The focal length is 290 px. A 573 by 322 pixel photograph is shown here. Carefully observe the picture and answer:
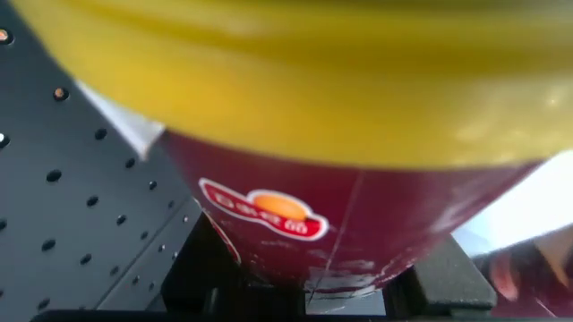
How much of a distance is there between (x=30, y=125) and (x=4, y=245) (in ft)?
0.157

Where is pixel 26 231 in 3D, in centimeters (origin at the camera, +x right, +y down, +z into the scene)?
(-10.4, 2.7, 11.5)

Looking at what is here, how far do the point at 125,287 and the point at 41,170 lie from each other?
0.095 m

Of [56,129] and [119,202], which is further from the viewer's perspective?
[119,202]

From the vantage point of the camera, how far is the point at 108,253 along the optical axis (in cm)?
15.5

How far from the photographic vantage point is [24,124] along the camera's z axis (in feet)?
0.337

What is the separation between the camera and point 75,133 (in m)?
0.120

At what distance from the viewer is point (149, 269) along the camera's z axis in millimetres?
188

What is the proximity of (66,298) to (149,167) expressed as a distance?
0.243 ft

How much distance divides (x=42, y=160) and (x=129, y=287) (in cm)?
10.2

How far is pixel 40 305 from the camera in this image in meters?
0.131

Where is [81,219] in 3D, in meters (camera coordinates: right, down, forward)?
(-0.096, 0.026, 0.134)

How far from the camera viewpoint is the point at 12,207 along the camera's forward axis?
0.109m

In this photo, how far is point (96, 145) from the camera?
12.9 cm

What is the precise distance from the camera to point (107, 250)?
0.504 ft

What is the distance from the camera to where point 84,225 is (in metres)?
0.137

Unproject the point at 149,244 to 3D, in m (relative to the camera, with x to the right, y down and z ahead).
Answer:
(-0.086, 0.050, 0.180)

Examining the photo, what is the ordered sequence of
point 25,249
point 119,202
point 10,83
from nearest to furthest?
1. point 10,83
2. point 25,249
3. point 119,202

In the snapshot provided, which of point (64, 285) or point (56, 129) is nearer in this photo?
point (56, 129)

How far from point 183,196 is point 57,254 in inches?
2.87

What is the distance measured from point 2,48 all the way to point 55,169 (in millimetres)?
47

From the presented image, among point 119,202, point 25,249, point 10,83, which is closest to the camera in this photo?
point 10,83

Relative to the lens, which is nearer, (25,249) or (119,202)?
(25,249)
